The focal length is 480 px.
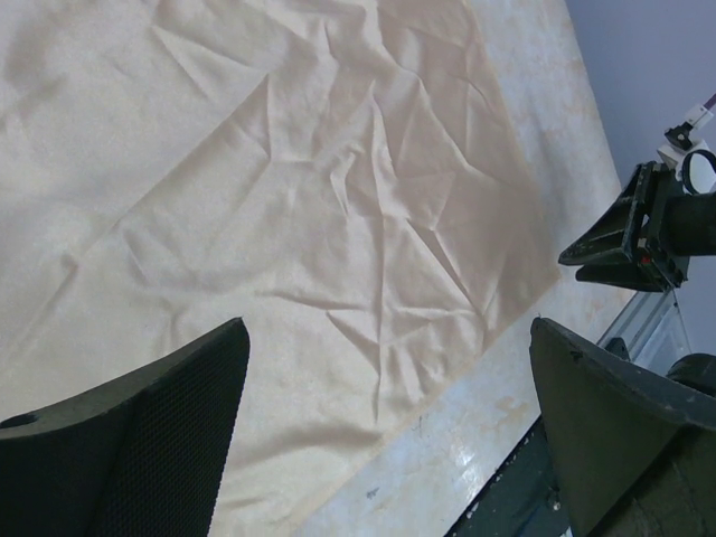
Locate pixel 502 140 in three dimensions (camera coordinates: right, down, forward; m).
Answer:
(0.150, -0.133, 0.491)

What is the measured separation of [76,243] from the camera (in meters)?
0.253

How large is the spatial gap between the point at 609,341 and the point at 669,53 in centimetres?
38.8

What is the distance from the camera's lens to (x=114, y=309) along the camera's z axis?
260 mm

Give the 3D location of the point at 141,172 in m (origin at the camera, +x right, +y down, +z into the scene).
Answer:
(-0.120, -0.053, 0.276)

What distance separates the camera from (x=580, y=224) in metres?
0.571

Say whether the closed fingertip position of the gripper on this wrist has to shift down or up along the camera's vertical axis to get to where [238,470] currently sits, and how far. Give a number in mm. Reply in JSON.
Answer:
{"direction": "down", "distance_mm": 100}

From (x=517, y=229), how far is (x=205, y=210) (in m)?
0.321

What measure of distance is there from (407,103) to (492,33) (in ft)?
0.566

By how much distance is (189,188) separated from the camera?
0.955 feet

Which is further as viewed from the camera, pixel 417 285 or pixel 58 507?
pixel 417 285

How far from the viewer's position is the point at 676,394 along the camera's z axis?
0.278 ft

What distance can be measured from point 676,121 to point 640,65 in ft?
0.299

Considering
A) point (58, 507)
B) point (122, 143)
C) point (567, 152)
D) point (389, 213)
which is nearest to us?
point (58, 507)

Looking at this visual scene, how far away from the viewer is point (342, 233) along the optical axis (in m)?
0.355

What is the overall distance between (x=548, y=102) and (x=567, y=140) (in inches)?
2.11

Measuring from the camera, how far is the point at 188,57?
29.9 centimetres

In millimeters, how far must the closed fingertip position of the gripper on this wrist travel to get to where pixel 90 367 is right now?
180

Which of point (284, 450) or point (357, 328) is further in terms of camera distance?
point (357, 328)

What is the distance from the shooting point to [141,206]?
10.78 inches

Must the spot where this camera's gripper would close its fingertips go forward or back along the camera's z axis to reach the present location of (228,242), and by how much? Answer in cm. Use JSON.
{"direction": "forward", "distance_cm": 15.3}

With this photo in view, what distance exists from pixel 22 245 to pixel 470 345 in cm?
33.1

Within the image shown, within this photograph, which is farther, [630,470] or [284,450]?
[284,450]

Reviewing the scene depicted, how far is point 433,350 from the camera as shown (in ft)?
1.308

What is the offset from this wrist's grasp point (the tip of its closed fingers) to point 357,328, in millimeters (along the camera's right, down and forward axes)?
(-10, 24, 205)

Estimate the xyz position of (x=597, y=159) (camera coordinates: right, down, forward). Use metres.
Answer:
(0.319, -0.145, 0.620)

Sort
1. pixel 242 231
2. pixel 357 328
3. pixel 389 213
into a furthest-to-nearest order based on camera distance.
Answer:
pixel 389 213 > pixel 357 328 > pixel 242 231
